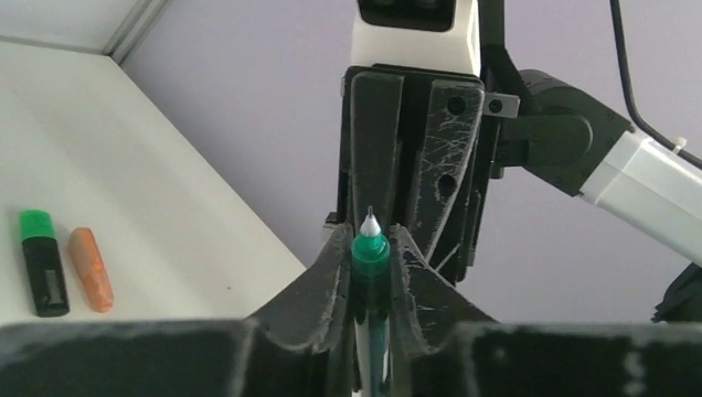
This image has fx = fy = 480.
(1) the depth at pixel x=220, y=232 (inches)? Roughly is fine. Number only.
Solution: 26
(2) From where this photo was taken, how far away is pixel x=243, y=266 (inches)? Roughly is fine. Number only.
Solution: 25
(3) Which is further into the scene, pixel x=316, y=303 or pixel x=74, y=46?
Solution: pixel x=74, y=46
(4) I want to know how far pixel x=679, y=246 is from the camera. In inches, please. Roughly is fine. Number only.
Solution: 12
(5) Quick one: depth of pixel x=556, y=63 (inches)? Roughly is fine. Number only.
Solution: 26
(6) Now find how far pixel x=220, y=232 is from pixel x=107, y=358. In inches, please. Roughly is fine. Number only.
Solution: 25
